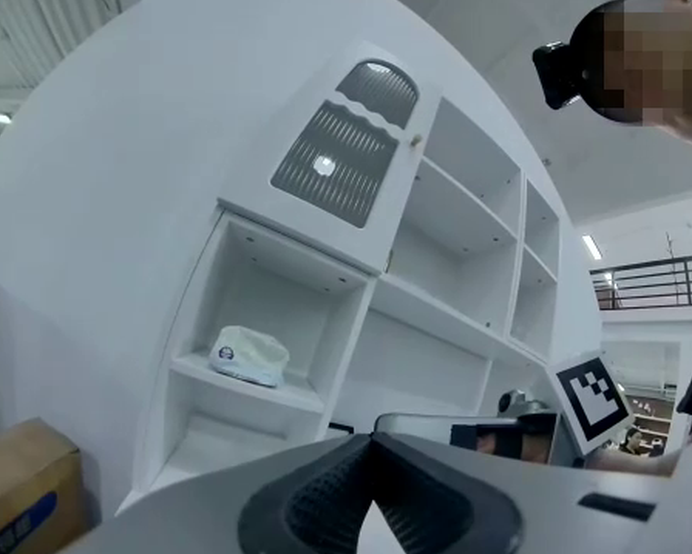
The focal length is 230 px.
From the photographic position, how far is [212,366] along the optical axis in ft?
1.11

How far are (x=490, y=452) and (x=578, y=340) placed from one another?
1754mm

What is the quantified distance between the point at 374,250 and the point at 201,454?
57.9 cm

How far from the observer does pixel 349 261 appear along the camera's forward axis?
0.40 meters

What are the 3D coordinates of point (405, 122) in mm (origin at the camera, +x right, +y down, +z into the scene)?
(133, -371, 505)

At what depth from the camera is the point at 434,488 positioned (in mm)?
52

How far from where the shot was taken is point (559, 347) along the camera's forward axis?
3.170 feet

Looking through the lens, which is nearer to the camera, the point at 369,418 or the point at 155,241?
the point at 155,241

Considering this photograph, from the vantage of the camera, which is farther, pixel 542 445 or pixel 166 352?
pixel 166 352

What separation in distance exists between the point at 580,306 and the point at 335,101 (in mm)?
1836

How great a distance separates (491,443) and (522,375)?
0.78 m

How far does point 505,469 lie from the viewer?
0.163 feet

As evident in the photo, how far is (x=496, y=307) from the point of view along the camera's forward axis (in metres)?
0.58

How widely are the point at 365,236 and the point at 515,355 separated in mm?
595

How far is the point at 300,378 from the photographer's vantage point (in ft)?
1.73

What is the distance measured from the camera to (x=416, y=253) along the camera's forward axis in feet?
2.43

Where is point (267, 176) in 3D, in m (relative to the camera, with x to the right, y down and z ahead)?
(-0.130, -0.169, 0.376)

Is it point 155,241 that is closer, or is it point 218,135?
point 155,241

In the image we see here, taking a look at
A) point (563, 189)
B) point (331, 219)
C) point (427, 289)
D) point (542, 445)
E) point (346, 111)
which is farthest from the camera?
point (563, 189)

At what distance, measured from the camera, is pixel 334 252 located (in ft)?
1.29

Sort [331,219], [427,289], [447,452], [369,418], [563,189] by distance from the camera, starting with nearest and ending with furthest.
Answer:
1. [447,452]
2. [331,219]
3. [369,418]
4. [427,289]
5. [563,189]

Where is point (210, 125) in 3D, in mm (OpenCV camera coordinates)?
(-403, -463, 608)

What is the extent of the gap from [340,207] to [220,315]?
379 mm
